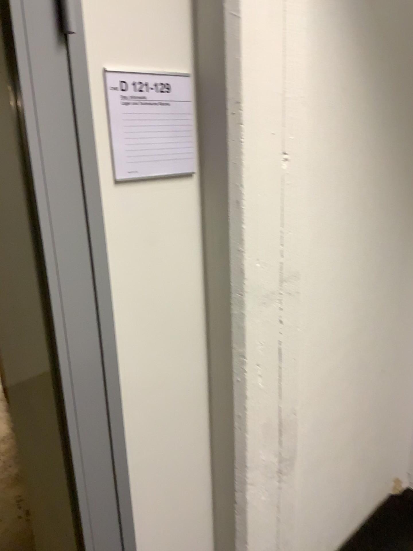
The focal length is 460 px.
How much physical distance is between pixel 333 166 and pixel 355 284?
424mm

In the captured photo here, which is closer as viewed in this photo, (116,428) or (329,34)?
(116,428)

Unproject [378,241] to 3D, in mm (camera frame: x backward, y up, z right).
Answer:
(-1567, 97, 592)

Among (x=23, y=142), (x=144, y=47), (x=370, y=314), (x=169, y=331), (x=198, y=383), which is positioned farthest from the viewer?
(x=370, y=314)

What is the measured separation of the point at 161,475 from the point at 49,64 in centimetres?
101

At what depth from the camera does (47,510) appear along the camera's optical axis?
1.68 m

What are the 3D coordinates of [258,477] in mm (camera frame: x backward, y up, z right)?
(-1316, -599, 151)

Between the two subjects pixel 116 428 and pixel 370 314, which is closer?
pixel 116 428

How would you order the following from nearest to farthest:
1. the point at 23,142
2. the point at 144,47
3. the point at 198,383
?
the point at 23,142
the point at 144,47
the point at 198,383

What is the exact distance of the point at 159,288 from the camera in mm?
1092

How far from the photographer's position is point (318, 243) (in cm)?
132

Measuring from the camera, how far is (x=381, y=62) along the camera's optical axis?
54.1 inches

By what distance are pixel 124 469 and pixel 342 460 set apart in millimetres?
951

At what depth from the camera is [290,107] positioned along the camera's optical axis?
1.11m

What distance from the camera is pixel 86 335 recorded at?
3.21ft

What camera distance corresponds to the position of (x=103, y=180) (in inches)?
37.0

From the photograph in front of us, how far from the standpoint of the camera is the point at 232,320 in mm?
1135

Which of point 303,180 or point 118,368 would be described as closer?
point 118,368

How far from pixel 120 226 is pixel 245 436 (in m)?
0.66

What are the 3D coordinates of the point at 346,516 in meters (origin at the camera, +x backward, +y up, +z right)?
(-1.83, -0.99, 0.56)

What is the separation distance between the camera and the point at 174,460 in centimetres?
124

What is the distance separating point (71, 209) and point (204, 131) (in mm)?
360

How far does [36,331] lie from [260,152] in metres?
0.85
